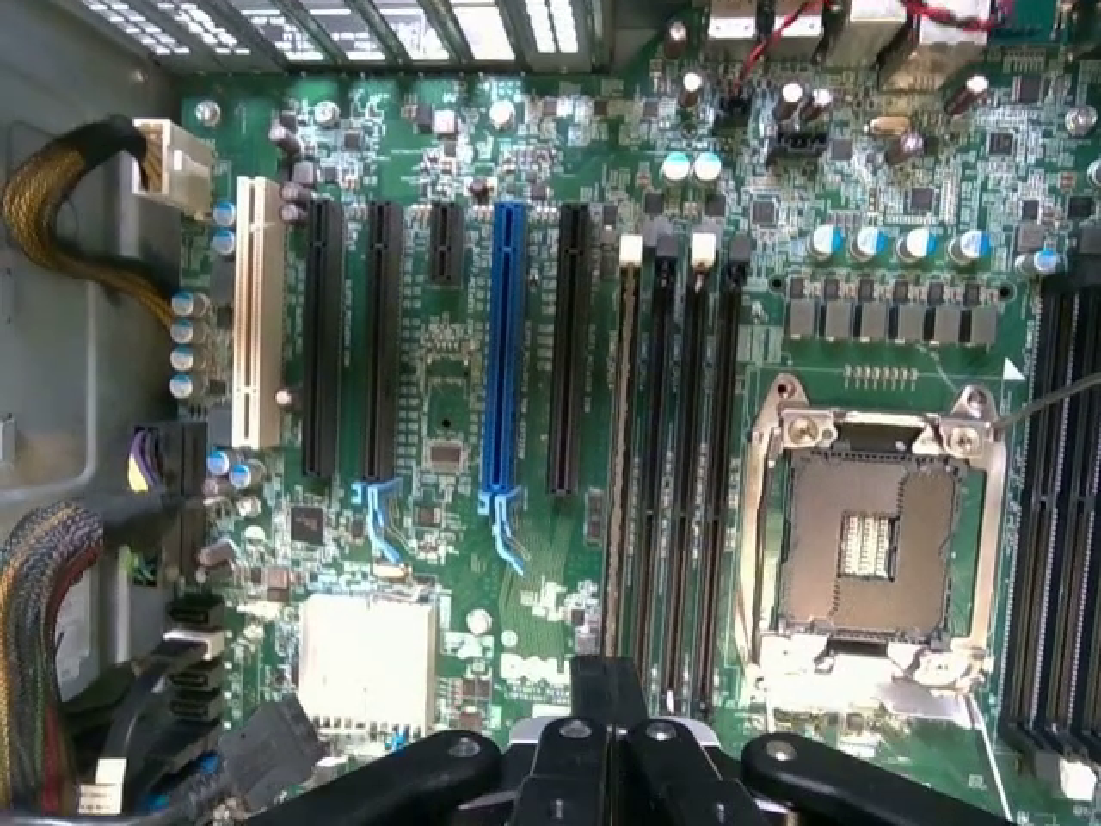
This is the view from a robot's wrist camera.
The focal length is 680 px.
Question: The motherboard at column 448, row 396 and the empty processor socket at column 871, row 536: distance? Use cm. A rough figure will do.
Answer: 14 centimetres or so.

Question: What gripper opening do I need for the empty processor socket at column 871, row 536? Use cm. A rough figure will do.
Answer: About 5 centimetres.

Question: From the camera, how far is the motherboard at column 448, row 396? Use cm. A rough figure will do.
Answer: It's 23 centimetres away.

